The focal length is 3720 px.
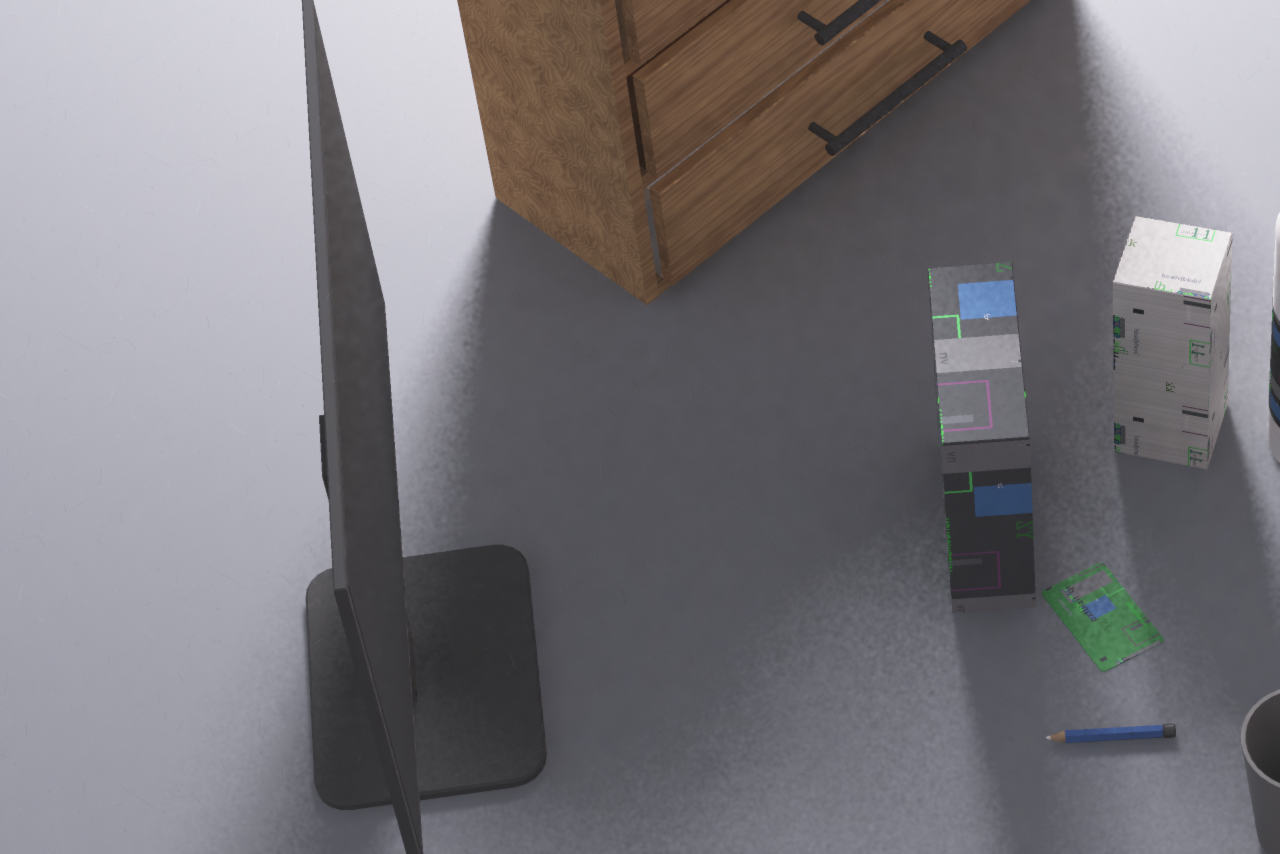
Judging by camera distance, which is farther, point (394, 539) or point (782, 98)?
point (782, 98)

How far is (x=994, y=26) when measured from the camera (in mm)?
3107

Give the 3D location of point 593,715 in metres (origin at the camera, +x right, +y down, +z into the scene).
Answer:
(-0.034, 0.211, 2.723)

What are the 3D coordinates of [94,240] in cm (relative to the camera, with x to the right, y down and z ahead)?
(-45.2, -15.5, 308.3)

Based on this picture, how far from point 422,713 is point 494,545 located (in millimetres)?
160

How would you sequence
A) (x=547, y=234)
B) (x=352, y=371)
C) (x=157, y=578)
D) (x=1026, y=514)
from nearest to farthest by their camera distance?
(x=352, y=371)
(x=1026, y=514)
(x=157, y=578)
(x=547, y=234)

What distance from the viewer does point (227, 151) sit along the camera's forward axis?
3133 millimetres

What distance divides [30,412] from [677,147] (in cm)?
56.4

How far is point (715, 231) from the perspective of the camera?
116.78 inches

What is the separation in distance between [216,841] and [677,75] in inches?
26.35

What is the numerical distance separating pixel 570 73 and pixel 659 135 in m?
0.08

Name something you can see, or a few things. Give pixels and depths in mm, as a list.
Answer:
- card (1102, 616): 2731 mm
- box (983, 437): 2595 mm

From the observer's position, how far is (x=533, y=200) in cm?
301.4

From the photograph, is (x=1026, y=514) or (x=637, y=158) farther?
(x=637, y=158)

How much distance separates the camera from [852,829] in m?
2.64

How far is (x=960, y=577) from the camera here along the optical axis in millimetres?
2714

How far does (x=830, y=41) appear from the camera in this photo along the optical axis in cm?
294.1

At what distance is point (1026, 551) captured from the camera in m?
2.69
